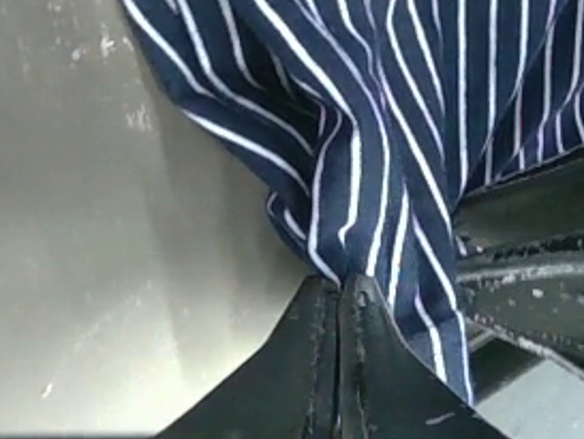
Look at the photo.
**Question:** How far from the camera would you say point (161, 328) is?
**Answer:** Close to 16.2 cm.

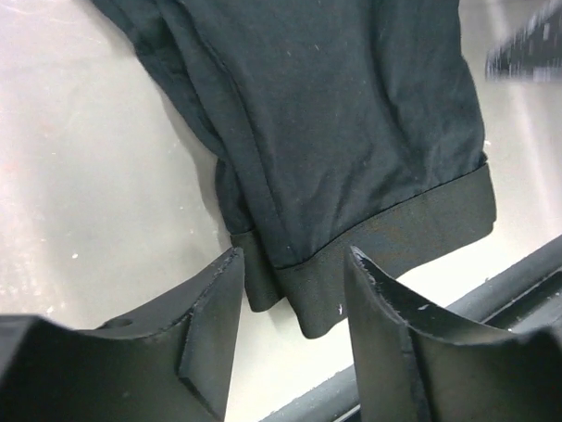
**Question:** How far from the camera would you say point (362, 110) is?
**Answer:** Close to 20.0 cm.

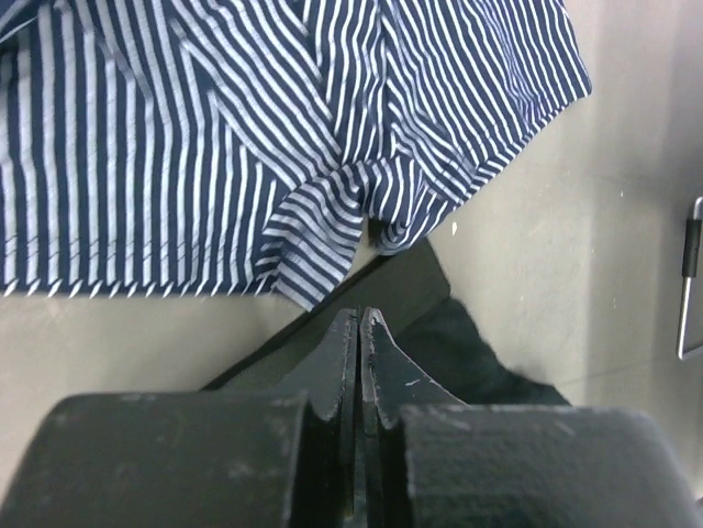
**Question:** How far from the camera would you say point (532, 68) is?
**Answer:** Close to 26.2 cm.

